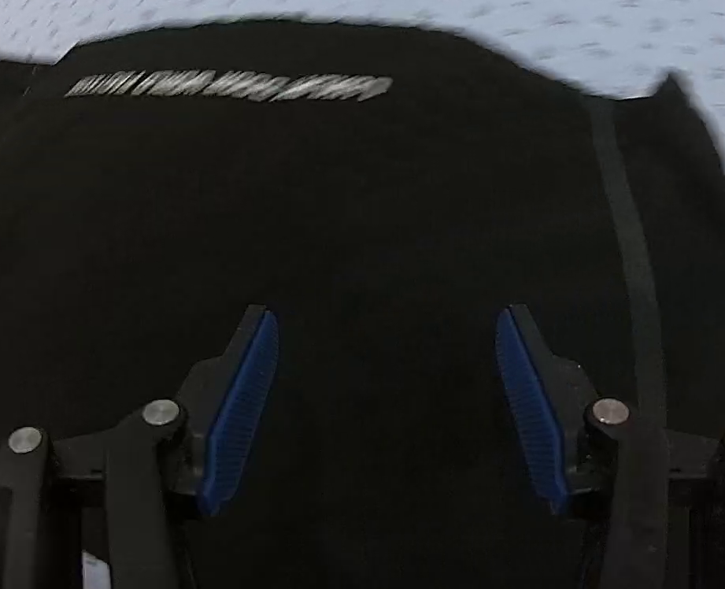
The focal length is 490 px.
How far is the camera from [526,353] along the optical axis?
0.10 metres

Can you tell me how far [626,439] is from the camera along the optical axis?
0.07 m

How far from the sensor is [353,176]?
217 millimetres

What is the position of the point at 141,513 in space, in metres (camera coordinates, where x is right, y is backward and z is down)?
(-0.032, -0.061, 0.033)

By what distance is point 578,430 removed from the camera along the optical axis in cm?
7.8

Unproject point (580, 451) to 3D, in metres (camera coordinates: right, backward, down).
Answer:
(0.037, -0.076, 0.029)

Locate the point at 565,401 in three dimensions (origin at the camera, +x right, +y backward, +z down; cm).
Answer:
(3.8, -8.5, 2.1)

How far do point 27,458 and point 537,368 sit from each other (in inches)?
3.86

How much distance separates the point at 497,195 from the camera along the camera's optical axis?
20.6cm

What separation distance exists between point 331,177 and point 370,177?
0.060 ft

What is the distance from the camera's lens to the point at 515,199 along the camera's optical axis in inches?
8.07

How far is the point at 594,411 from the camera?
0.08 meters

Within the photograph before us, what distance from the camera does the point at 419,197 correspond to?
0.689 ft

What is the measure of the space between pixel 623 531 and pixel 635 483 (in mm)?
10

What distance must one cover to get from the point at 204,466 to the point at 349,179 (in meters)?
0.16

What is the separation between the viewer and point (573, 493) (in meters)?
0.07
